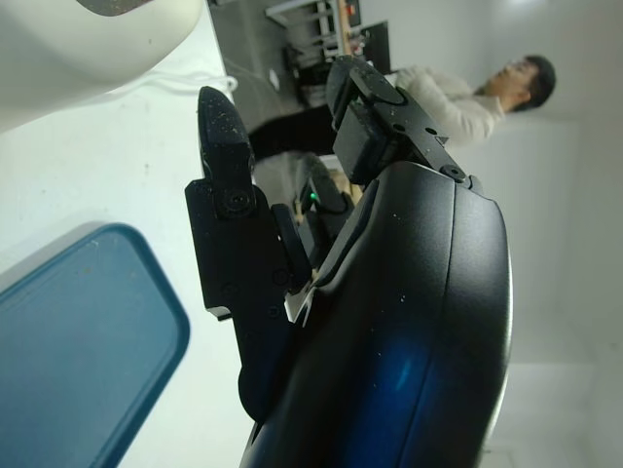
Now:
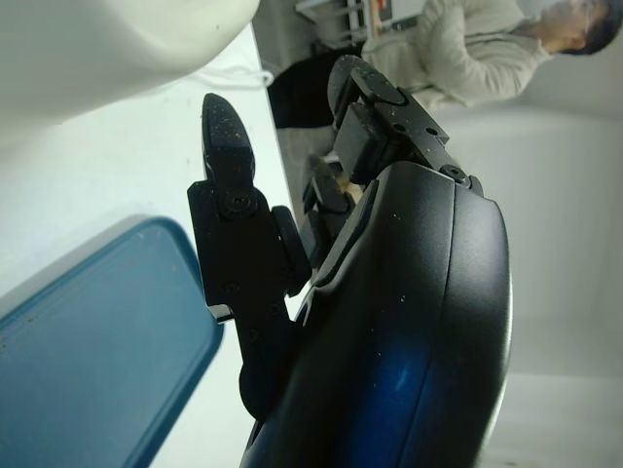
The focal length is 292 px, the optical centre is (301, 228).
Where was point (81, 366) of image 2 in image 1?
[35, 376]
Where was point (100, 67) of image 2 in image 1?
[26, 83]
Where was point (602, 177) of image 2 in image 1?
[559, 176]
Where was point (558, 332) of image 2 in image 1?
[524, 323]
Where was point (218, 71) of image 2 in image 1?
[178, 77]
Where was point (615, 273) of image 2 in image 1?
[574, 265]
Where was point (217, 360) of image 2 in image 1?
[182, 366]
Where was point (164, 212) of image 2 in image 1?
[121, 218]
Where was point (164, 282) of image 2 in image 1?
[123, 289]
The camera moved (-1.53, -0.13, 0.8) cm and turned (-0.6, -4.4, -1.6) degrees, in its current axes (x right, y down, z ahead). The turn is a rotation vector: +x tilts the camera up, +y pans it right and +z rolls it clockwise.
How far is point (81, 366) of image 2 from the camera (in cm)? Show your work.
In image 1: (35, 376)
Lens distortion: too large to triangulate
Depth by eye ≈ 18.7 cm
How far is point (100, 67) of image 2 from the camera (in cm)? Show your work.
In image 1: (26, 83)
Lens distortion: too large to triangulate
Depth by eye ≈ 6.8 cm
